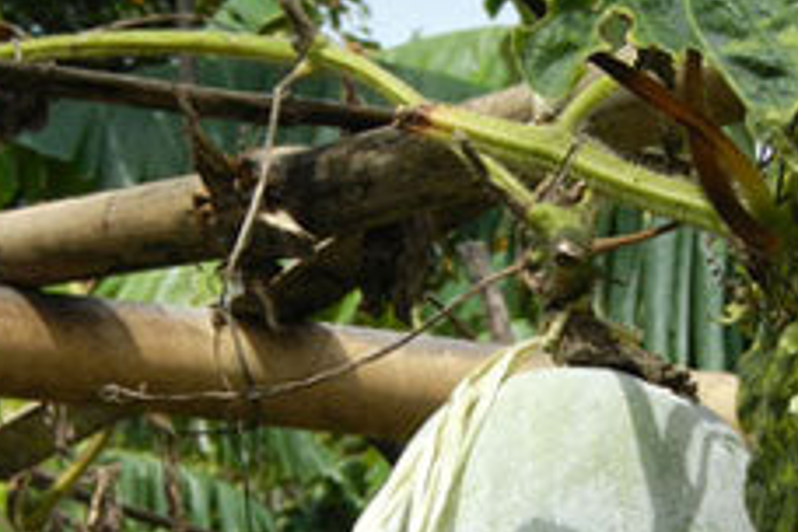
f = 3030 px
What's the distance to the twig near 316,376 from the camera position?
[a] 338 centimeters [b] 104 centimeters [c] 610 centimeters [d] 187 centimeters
d
